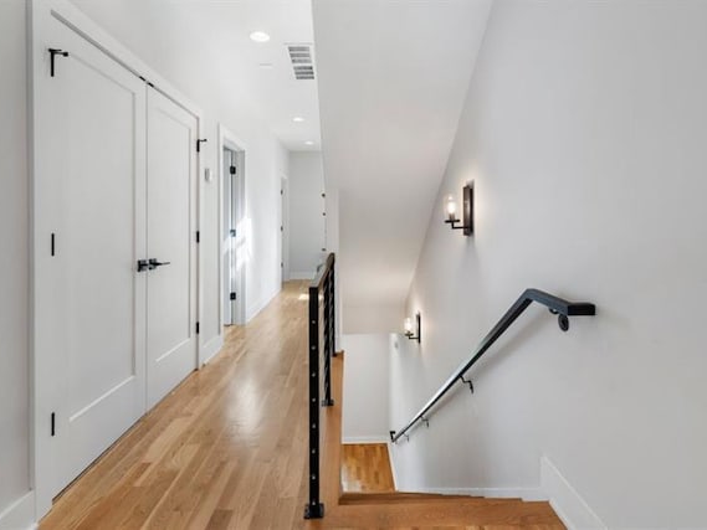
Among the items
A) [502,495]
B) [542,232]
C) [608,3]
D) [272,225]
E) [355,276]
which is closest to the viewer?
[608,3]

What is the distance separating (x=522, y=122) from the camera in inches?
80.7

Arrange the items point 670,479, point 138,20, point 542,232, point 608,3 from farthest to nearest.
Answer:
point 138,20 > point 542,232 > point 608,3 > point 670,479

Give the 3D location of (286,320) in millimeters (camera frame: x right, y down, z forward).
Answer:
(-836, 698, 5905)

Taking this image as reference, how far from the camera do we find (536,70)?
1.90 metres

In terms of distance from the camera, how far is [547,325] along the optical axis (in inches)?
71.3

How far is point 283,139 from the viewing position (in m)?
8.24

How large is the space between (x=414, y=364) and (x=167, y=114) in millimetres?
3902

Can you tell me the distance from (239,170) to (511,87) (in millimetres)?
4077

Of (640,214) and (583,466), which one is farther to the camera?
(583,466)

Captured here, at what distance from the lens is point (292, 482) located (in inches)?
84.9

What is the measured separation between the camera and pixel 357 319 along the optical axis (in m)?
6.38

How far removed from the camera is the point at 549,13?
177cm

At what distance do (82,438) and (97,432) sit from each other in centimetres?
13

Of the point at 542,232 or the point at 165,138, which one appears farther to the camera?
the point at 165,138

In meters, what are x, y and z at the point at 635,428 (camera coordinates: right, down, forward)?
(0.73, 0.43, 1.22)

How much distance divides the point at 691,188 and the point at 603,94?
0.49 metres

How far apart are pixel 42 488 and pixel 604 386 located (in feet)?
7.05

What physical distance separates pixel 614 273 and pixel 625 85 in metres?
0.51

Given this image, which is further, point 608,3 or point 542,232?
point 542,232

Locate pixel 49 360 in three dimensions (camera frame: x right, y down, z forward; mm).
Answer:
(-1290, 406, 2019)

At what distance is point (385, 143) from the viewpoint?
3.61m

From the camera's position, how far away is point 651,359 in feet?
3.78
